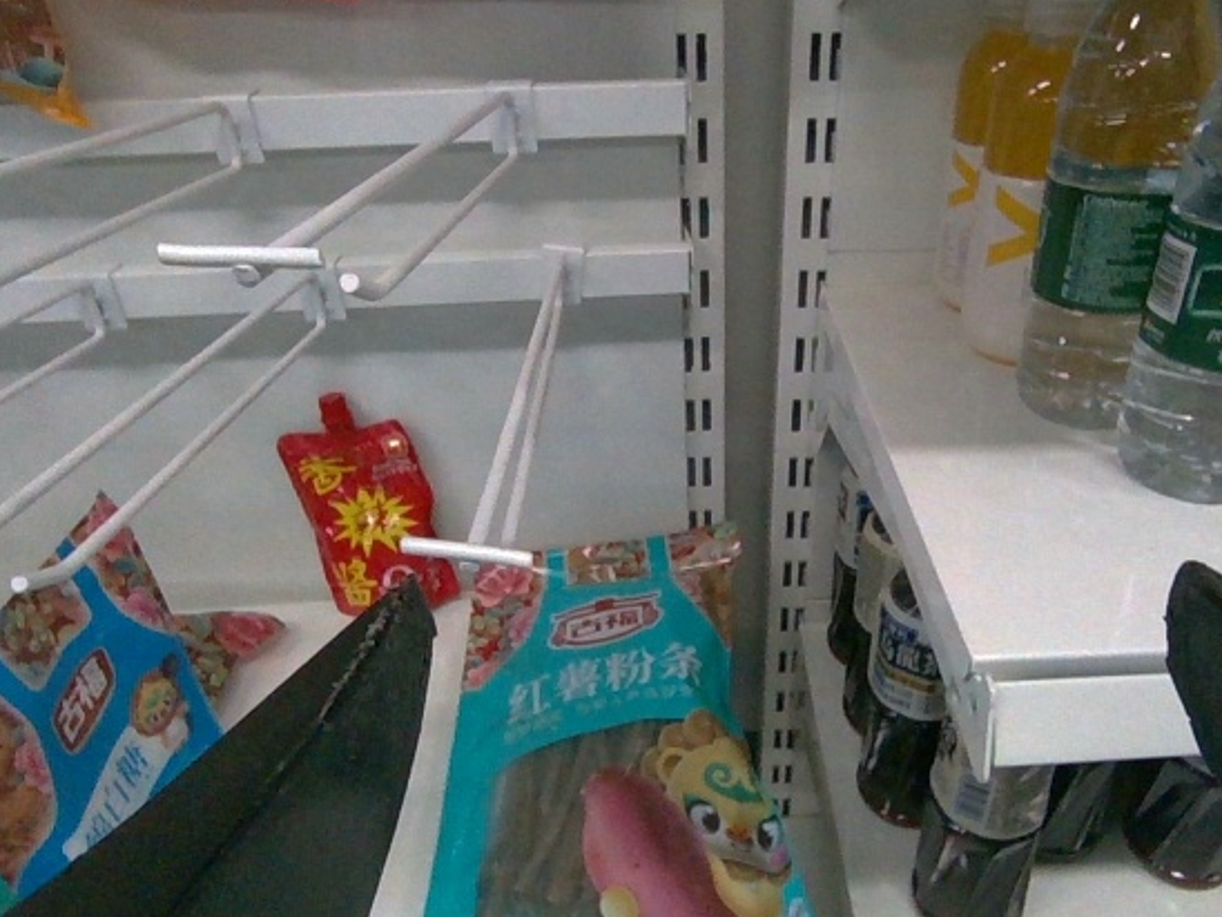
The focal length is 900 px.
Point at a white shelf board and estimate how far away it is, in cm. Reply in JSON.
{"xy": [1042, 556], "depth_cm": 35.0}
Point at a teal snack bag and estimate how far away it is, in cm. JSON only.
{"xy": [607, 799], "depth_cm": 47.3}
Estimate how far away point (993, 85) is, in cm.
46.5
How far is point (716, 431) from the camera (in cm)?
66.5
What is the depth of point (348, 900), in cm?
8.1
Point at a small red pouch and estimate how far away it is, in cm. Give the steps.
Position in the image: (364, 489)
Endpoints: (313, 526), (426, 483)
Size in the image = √((426 − 313)² + (526 − 483)²) = 121 px
Actual size ≈ 8.6 cm
Depth = focal length × actual size / size in the image = 900 × 8.6 / 121 = 64.0 cm
